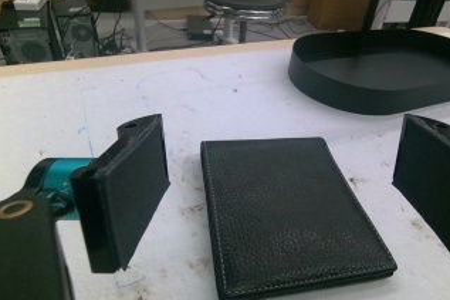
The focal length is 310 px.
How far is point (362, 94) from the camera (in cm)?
30.2
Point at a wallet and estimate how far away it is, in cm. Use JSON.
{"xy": [293, 215], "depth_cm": 18.6}
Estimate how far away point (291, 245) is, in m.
0.170
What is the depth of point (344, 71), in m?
0.394
